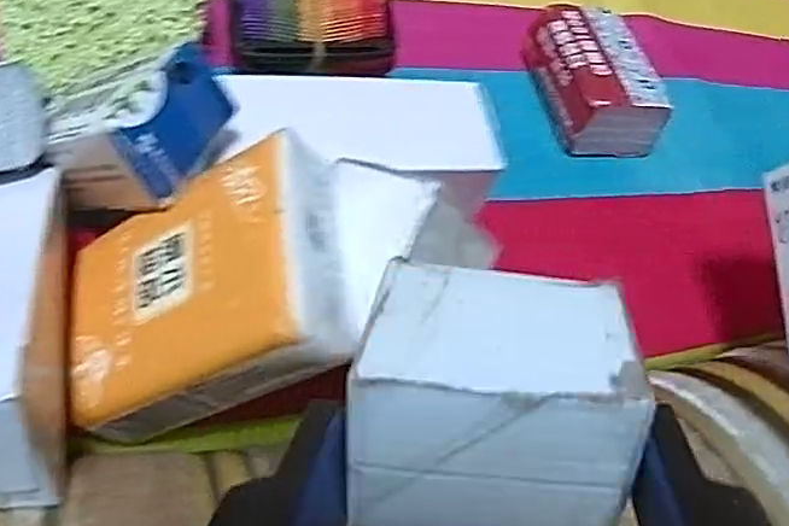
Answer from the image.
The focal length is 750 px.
Which way should I slide the crop box to centre the small blue box @ (174, 126), right or left? Left
Suppose a half-photo thumbnail must include the red pack. Which half, right or left, should it show? Right
